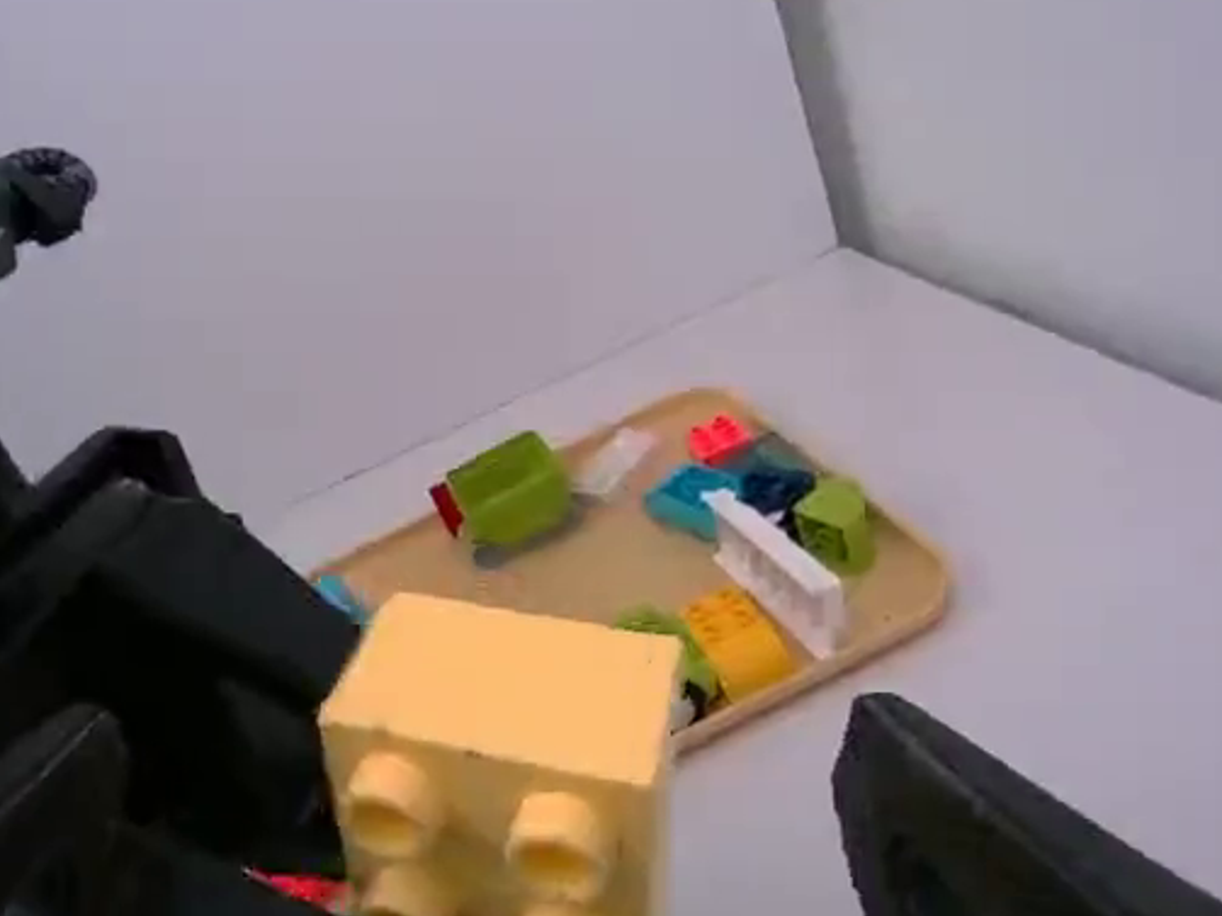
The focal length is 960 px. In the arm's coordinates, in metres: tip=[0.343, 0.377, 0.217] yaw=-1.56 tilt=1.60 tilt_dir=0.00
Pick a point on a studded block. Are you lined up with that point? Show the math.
Studded block: at (501, 742)
Where the gripper would land if lowered vertically: (486, 751)
Gap right in the image ≈ 0.004 m
Gap up in the image ≈ -0.007 m
Image right, in the arm's axes = (cos(yaw), sin(yaw)) = (cos(-1.56), sin(-1.56)) = (0.011, -1.000)
Image up, in the arm's axes = (-sin(yaw), cos(yaw)) = (1.000, 0.011)
Move = gap right · image right + gap up · image up = 0.004 · (0.011, -1.000) + (-0.007) · (1.000, 0.011) = (-0.007, -0.004) m
New position = tip + move = (0.343, 0.377) + (-0.007, -0.004) = (0.336, 0.373) m
Length of the move = √((-0.007)² + (-0.004)²) = 0.008 m
Lined up (within 0.02 m)? 0.008 < 0.02, so yes
